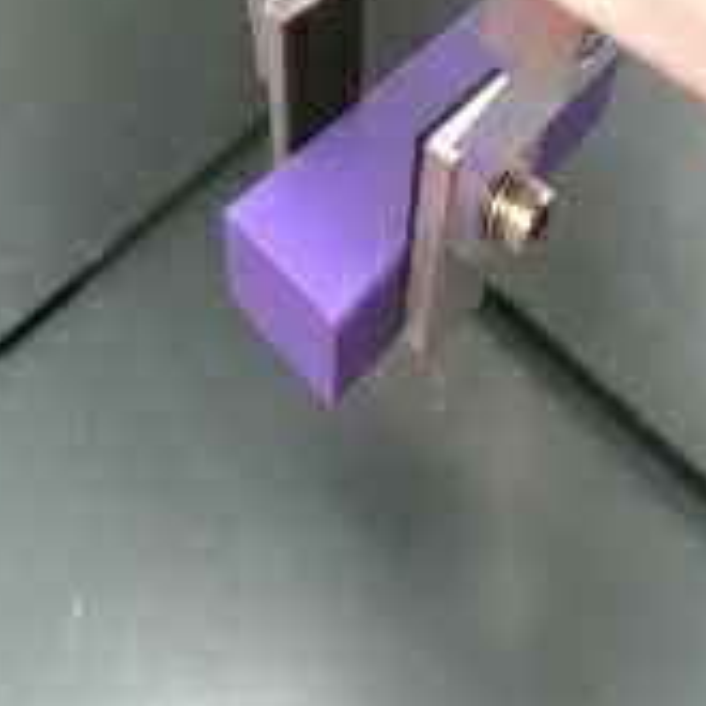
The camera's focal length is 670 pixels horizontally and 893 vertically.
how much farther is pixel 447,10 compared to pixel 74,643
6.6 centimeters
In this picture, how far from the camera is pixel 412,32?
28.5 centimeters
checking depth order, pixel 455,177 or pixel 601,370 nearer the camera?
pixel 455,177
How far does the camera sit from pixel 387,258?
14.0 centimeters
